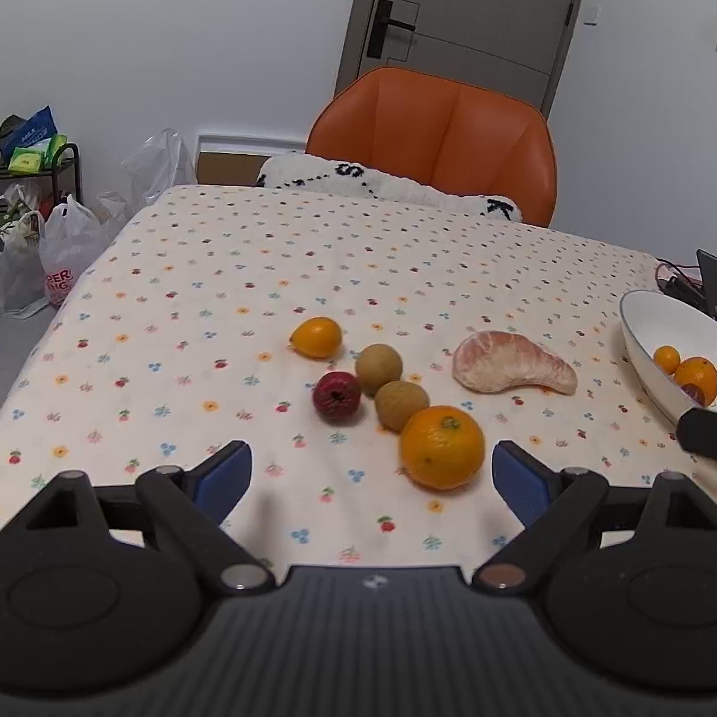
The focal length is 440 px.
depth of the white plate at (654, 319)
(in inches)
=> It's 13.8 inches away.
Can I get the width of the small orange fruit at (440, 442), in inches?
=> 1.5 inches wide.
